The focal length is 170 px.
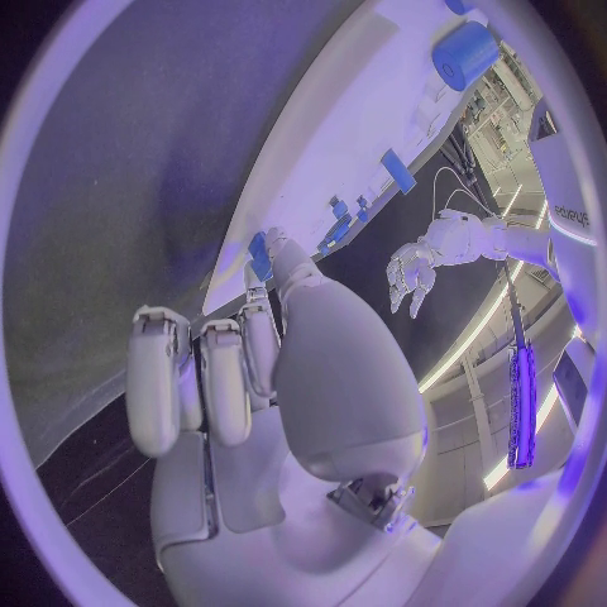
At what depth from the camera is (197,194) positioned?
0.064 m

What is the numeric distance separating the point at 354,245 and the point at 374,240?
110 mm

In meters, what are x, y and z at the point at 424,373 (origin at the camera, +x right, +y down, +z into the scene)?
(0.992, 0.444, 1.092)

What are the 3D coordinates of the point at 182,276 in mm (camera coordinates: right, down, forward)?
(-79, -15, 101)

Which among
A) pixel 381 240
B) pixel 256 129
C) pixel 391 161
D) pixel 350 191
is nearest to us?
pixel 256 129

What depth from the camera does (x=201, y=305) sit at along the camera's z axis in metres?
0.159

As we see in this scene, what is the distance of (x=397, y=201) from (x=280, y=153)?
84.8 centimetres

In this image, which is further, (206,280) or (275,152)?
(206,280)

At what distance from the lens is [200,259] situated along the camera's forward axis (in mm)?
104

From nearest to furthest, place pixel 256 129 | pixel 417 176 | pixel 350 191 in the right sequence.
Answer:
pixel 256 129 < pixel 350 191 < pixel 417 176

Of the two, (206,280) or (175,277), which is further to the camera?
(206,280)

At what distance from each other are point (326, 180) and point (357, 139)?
3.1 cm

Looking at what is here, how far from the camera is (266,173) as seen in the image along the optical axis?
0.248 ft

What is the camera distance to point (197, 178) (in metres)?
0.058

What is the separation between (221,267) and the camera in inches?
5.01

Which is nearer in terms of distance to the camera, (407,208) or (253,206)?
(253,206)

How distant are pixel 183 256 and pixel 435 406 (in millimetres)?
3387

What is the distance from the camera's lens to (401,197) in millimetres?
666

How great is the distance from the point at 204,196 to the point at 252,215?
0.103 feet

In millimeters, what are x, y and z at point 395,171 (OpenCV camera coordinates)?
(88, -97, 124)

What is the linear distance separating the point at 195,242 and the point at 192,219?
16 millimetres

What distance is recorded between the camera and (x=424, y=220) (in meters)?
0.677

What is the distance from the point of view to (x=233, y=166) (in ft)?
0.219
